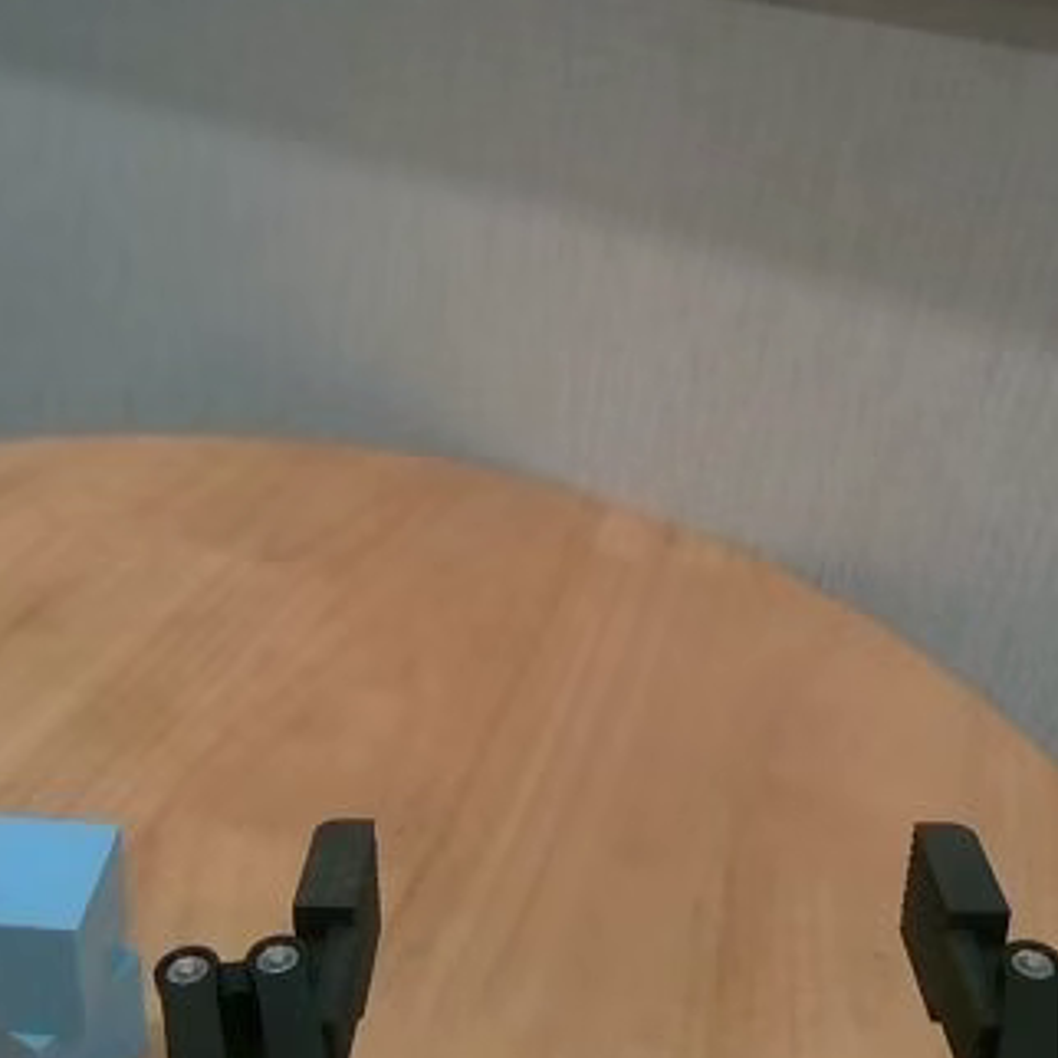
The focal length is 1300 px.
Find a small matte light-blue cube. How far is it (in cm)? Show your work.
Position in the image: (27, 905)
Endpoints: (15, 1029), (34, 819)
Span in pixels = √((34 - 15)² + (1029 - 819)²) = 211 px
Real span ≈ 4.1 cm
Depth = focal length × real span / span in pixels = 1300 × 4.1 / 211 = 25.3 cm
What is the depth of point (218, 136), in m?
0.596
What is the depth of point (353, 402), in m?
0.616
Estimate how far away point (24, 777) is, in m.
0.372
